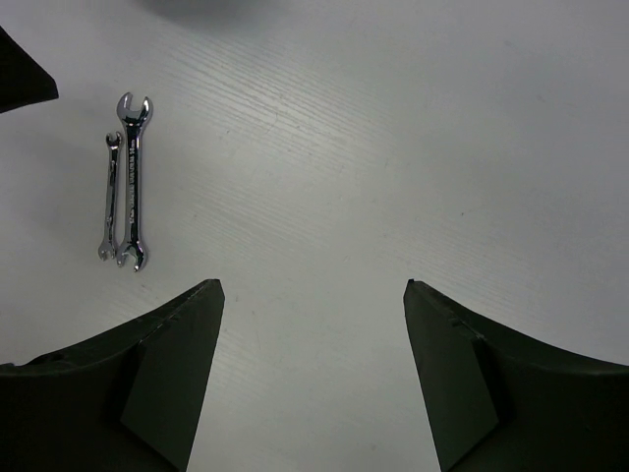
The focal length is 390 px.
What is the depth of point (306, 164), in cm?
31.4
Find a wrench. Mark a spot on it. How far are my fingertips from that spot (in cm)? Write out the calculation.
Where the fingertips would meet: pixel (311, 288), depth ≈ 14.9 cm
Wrench: pixel (134, 120), depth ≈ 32.5 cm
Forward = object depth - fingertip depth = 32.5 - 14.9 = 17.6 cm
Right of the fingertips ≈ -14.9 cm
Down from the fingertips ≈ -11.7 cm
Total distance = √(forward² + right² + down²) = √(17.6² + (-14.9)² + (-11.7)²) = 25.9 cm
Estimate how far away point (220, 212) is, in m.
0.317
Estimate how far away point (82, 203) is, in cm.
32.7
